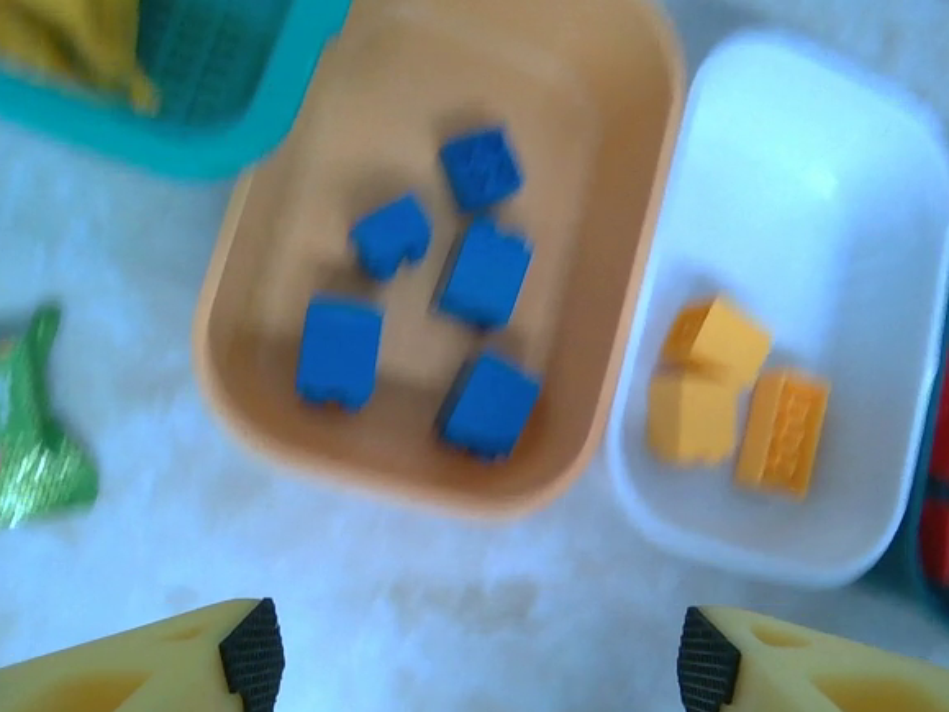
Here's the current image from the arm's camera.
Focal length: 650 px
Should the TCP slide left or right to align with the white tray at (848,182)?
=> right
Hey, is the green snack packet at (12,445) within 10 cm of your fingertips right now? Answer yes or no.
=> no
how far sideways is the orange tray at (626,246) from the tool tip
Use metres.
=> right by 0.064 m
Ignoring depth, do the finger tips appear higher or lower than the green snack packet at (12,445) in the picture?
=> lower
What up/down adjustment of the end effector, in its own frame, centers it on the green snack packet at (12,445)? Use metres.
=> down by 0.056 m
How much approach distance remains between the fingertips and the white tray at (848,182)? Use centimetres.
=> 32.0 cm
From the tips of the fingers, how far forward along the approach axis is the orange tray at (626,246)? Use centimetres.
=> 21.6 cm
